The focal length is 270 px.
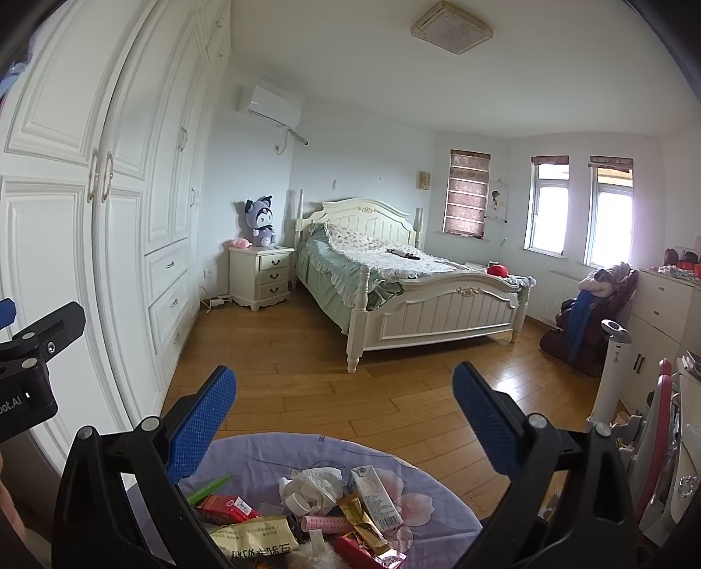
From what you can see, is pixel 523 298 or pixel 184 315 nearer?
pixel 184 315

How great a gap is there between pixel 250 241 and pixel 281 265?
421 millimetres

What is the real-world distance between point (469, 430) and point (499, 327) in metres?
1.371

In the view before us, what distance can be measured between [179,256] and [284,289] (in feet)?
4.824

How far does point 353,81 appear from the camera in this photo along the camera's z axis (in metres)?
2.344

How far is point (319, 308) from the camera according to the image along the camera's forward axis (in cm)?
279.7

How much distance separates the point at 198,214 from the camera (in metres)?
1.953

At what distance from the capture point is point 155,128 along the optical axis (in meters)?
0.744

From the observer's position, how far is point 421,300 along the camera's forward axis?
175.8 cm

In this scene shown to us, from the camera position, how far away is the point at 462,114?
273.3 cm

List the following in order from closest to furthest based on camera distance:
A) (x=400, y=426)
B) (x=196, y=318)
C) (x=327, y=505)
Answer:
(x=327, y=505) < (x=400, y=426) < (x=196, y=318)

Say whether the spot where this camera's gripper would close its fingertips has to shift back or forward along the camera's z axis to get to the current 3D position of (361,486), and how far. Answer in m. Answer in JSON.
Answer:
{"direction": "forward", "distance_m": 0.185}

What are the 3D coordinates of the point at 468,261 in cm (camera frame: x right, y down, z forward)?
(186.7, -45.6, 371.9)

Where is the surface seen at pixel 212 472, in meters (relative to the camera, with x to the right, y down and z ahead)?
(-0.210, 0.289, 0.323)

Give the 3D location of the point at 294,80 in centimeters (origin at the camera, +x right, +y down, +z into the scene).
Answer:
(-56.3, -244.8, 237.7)

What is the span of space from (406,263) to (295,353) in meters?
1.273

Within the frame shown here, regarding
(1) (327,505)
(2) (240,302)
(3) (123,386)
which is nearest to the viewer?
(1) (327,505)

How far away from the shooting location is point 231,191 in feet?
8.048

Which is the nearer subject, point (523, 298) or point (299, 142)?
point (523, 298)

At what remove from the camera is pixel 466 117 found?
278.0 cm

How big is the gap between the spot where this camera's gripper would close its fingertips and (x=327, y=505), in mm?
302

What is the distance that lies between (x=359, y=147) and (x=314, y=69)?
135.7cm

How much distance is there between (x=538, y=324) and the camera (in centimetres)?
282.2

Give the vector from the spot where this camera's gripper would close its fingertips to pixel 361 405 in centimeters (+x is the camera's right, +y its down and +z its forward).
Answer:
(9.5, 57.3, 123.3)

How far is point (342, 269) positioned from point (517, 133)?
3317 millimetres

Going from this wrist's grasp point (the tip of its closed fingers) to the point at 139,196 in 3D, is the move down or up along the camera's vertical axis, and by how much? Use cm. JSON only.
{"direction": "up", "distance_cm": 39.8}

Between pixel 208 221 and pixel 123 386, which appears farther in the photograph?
pixel 208 221
